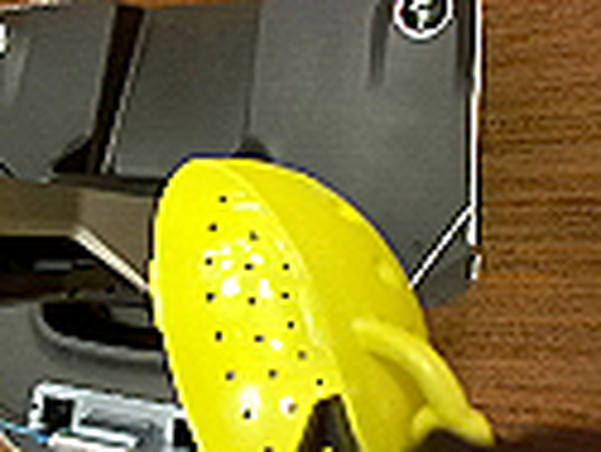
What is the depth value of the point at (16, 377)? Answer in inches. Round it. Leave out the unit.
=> 20
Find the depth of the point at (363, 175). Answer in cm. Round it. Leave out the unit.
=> 42
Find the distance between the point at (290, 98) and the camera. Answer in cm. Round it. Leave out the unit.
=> 45
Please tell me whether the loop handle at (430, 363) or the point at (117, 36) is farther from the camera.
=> point at (117, 36)
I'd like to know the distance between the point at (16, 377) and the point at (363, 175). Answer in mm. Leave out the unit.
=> 443
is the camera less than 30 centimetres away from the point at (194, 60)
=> Nope.
